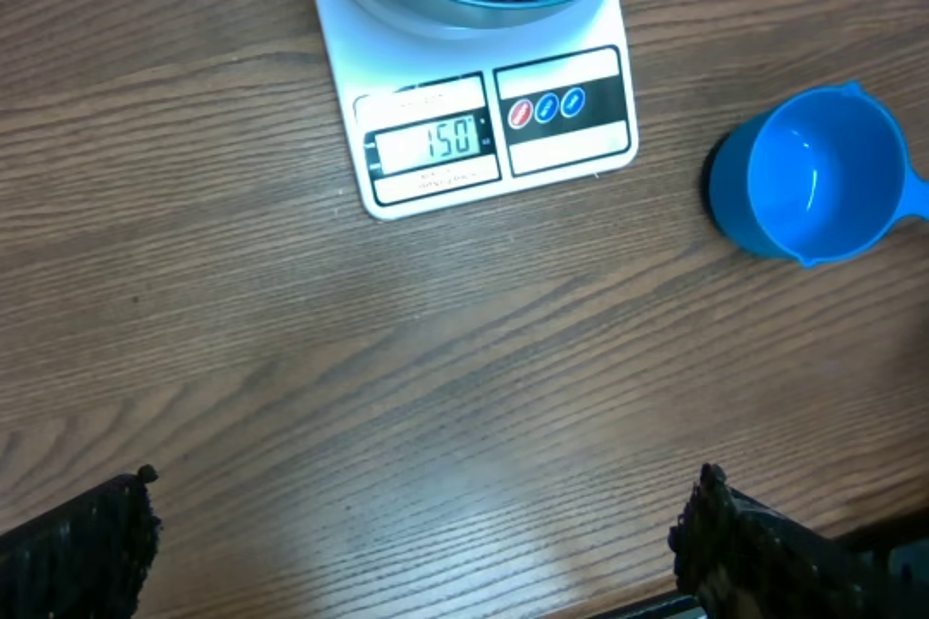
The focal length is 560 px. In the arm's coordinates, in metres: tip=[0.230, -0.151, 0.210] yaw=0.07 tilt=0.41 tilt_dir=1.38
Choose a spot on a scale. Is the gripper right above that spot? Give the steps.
Scale: pixel (489, 112)
Spot straight below the gripper: (382, 345)
Offset right in the image ≈ 0.054 m
Offset up in the image ≈ 0.126 m
Image right, in the arm's axes = (cos(yaw), sin(yaw)) = (cos(0.07), sin(0.07)) = (0.998, 0.070)
Image up, in the arm's axes = (-sin(yaw), cos(yaw)) = (-0.070, 0.998)
Move = offset right · image right + offset up · image up = 0.054 · (0.998, 0.070) + 0.126 · (-0.070, 0.998) = (0.045, 0.130) m
New position = tip + move = (0.230, -0.151) + (0.045, 0.130) = (0.275, -0.021) m
Distance to move = √(0.045² + 0.130²) = 0.138 m
Lined up (within 0.02 m)? 0.138 ≥ 0.02, so no
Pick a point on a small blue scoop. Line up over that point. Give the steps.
Small blue scoop: pixel (814, 181)
Spot straight below the gripper: (382, 345)
Offset right in the image ≈ 0.252 m
Offset up in the image ≈ 0.098 m
Image right, in the arm's axes = (cos(yaw), sin(yaw)) = (cos(0.07), sin(0.07)) = (0.998, 0.070)
Image up, in the arm's axes = (-sin(yaw), cos(yaw)) = (-0.070, 0.998)
Move = offset right · image right + offset up · image up = 0.252 · (0.998, 0.070) + 0.098 · (-0.070, 0.998) = (0.245, 0.115) m
New position = tip + move = (0.230, -0.151) + (0.245, 0.115) = (0.475, -0.036) m
Distance to move = √(0.245² + 0.115²) = 0.271 m
Lined up to begin with (within 0.02 m)? 0.271 ≥ 0.02, so no
